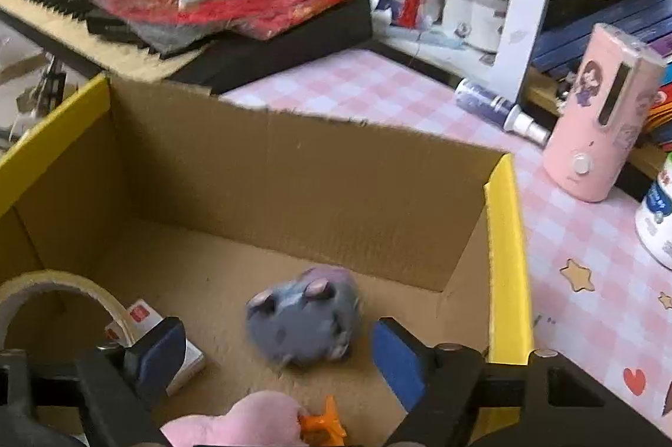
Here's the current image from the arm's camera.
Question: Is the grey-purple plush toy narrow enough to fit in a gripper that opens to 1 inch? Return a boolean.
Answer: False

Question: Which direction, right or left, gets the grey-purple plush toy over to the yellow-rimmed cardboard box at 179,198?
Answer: Left

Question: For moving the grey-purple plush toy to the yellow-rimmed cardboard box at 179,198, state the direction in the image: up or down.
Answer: Up

